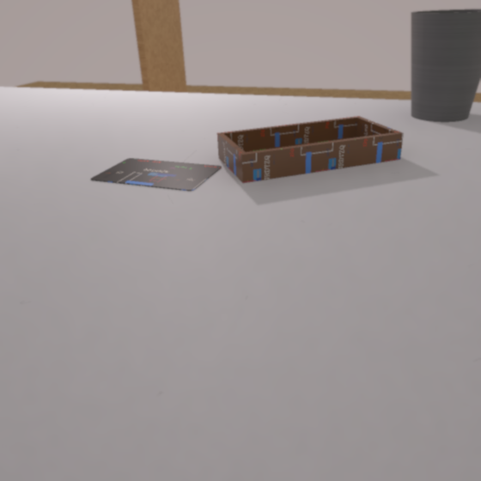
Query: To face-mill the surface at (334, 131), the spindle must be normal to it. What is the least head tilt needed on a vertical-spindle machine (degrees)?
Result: Around 90 degrees.
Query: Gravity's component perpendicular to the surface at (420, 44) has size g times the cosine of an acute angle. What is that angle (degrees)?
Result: Around 83 degrees.
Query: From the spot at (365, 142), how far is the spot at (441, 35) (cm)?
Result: Around 16.1 centimetres.
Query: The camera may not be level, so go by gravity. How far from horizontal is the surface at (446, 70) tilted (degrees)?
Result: Around 83 degrees.
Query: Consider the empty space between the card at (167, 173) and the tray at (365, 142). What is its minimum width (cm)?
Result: Around 0.4 centimetres.
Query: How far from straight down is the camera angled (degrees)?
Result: Around 63 degrees.
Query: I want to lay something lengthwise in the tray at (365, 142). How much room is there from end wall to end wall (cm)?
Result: Around 12.1 centimetres.
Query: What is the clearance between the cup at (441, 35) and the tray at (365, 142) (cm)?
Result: Around 9.6 centimetres.
